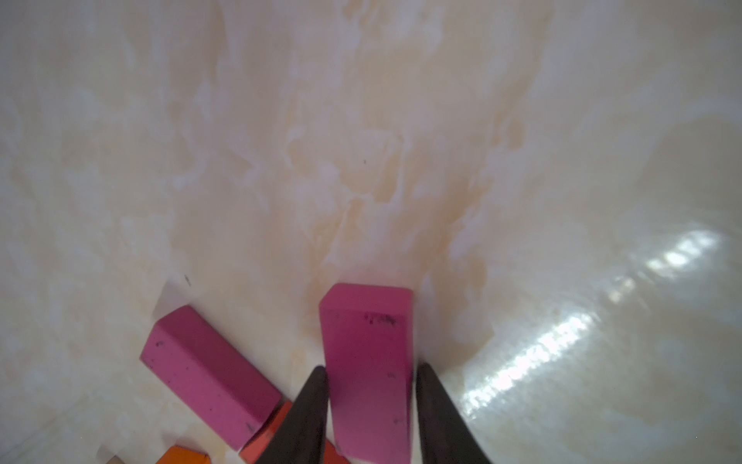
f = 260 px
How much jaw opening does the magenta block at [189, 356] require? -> approximately 3.1 cm
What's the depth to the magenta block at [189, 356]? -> approximately 10.9 cm
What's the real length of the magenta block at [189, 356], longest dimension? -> approximately 6.0 cm
